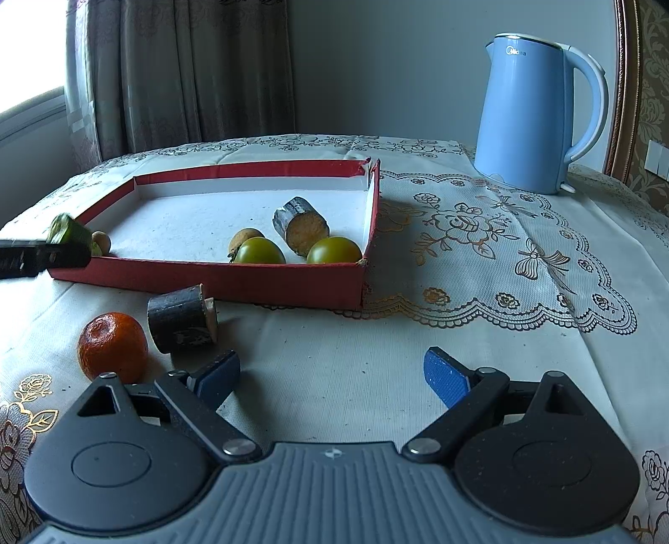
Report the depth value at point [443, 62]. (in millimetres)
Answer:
879 millimetres
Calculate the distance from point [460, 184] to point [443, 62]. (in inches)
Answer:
32.7 inches
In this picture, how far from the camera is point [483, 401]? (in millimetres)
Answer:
72 millimetres
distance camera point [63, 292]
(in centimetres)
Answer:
20.9 centimetres
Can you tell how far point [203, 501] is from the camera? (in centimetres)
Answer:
3.9 centimetres
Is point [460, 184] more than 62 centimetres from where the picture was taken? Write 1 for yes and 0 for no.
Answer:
0
